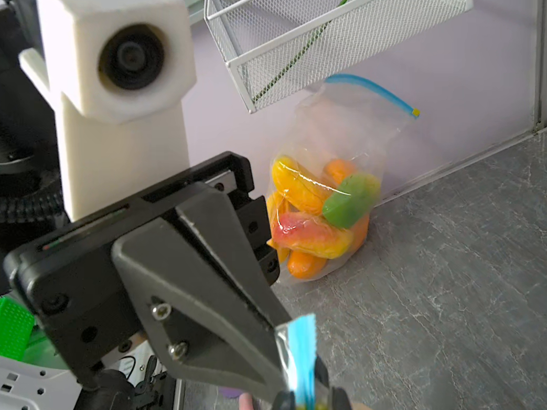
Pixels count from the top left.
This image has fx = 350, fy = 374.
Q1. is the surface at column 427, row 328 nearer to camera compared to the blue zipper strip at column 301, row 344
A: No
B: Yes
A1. A

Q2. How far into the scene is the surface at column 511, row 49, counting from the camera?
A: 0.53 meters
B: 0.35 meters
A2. A

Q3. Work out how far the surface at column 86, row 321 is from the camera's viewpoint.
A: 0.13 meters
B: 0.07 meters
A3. A

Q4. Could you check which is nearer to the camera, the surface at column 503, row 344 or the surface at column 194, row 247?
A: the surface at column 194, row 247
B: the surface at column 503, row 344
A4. A

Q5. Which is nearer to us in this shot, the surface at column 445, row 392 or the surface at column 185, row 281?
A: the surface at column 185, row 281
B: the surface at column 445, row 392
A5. A

